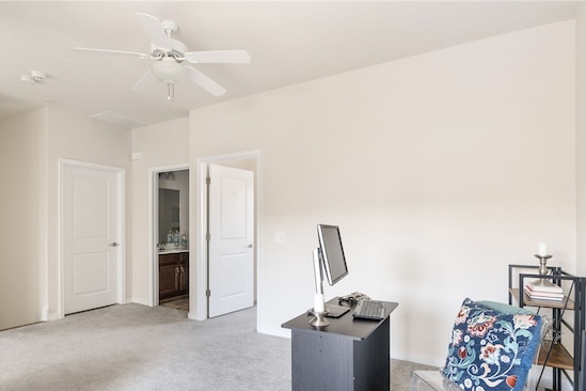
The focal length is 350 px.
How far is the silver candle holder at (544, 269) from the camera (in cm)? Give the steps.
Endpoints: (543, 254), (545, 286)
Physical size ≈ 19.9 cm
Size in pixels = √((545 − 543)² + (286 − 254)²) = 32 px
Depth = focal length × physical size / size in pixels = 350 × 19.9 / 32 = 217.7 cm
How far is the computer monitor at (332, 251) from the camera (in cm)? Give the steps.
Endpoints: (322, 224), (334, 285)
Physical size ≈ 34.4 cm
Size in pixels = √((334 − 322)² + (285 − 224)²) = 62 px
Depth = focal length × physical size / size in pixels = 350 × 34.4 / 62 = 194.2 cm
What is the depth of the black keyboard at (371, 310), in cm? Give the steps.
Endpoints: (355, 308), (385, 311)
Physical size ≈ 16.2 cm
Size in pixels = √((385 − 355)² + (311 − 308)²) = 30 px
Depth = focal length × physical size / size in pixels = 350 × 16.2 / 30 = 189.0 cm
